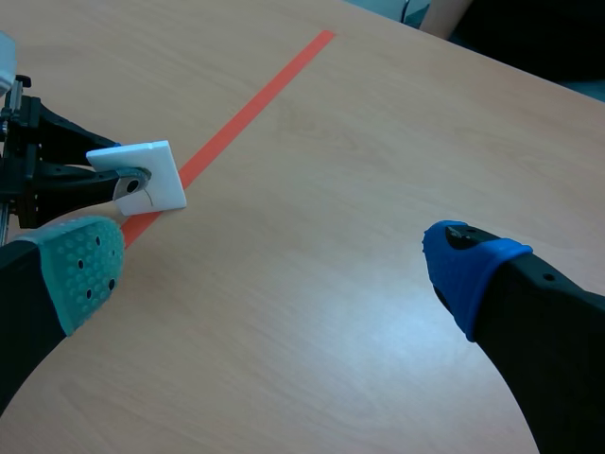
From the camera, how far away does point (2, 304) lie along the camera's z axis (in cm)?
7.2

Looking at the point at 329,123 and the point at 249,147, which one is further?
the point at 329,123

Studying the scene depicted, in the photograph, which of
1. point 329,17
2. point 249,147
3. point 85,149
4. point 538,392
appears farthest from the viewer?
point 329,17

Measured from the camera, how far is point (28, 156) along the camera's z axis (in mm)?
222

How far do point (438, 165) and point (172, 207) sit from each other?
0.949 ft

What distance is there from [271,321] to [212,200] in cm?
13.4

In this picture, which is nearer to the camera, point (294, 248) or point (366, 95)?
point (294, 248)

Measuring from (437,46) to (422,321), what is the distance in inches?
17.06

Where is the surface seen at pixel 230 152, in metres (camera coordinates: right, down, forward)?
(-0.084, -0.078, 0.396)

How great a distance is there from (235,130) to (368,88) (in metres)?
0.19

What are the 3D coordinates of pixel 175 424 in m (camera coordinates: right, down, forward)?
(-0.093, 0.140, 0.257)

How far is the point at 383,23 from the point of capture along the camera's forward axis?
571 mm

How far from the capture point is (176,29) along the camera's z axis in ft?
1.66

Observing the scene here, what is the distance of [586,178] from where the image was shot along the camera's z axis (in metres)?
0.43

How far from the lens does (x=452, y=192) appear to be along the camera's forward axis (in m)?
0.40

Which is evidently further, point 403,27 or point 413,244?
point 403,27

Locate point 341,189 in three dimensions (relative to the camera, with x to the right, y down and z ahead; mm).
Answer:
(34, -37, 385)

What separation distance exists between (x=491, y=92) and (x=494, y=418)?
41.5cm

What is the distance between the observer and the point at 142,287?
12.11 inches

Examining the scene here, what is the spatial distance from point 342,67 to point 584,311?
0.49 metres

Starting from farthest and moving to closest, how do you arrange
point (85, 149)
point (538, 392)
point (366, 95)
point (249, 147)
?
point (366, 95) > point (249, 147) > point (85, 149) > point (538, 392)

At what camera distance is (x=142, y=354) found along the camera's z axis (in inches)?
10.99

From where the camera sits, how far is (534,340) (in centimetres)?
7.2
